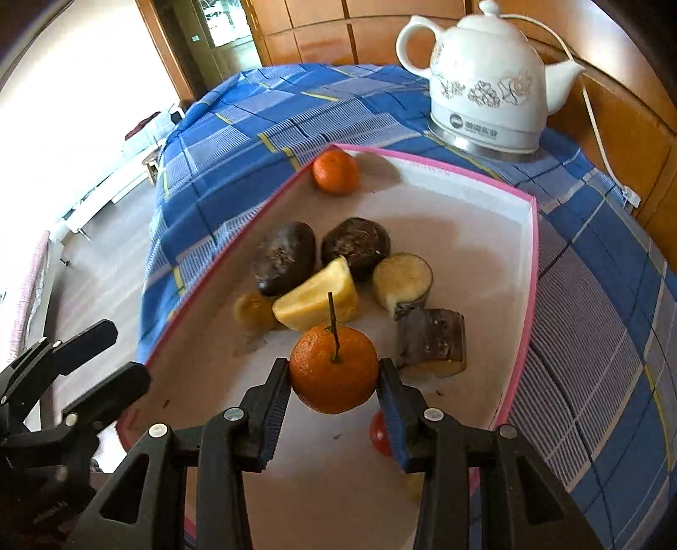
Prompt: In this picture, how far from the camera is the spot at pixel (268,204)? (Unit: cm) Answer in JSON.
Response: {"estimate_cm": 18.3}

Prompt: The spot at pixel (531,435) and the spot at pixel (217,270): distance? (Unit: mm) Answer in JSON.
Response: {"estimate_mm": 227}

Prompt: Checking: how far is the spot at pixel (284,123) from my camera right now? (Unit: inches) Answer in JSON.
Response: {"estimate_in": 11.7}

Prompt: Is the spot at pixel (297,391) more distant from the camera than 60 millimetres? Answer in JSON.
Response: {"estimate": true}

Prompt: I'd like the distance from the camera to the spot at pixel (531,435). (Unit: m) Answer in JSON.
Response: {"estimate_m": 0.101}

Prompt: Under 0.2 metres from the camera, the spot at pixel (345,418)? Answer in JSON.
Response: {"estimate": true}

